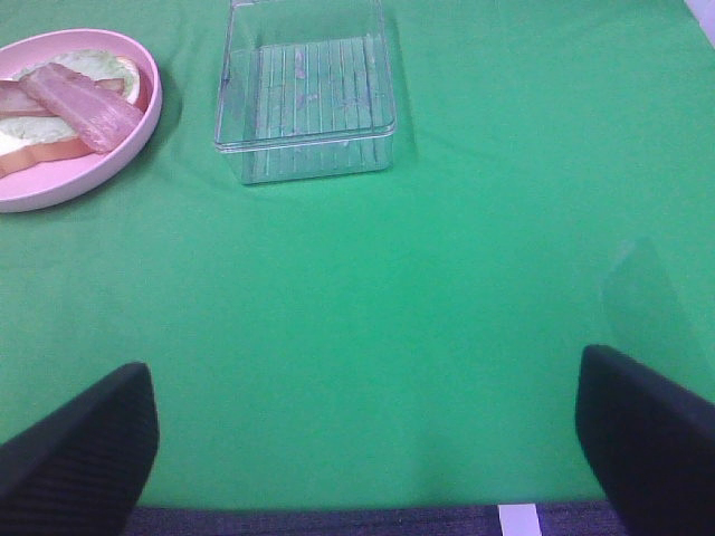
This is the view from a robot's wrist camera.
<question>How far into the scene is the plate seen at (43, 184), counting from the camera?</question>
<answer>17.6 in.</answer>
<question>What left-right shift would put the TCP in line with the plate?</question>
<answer>Left by 9.5 in.</answer>
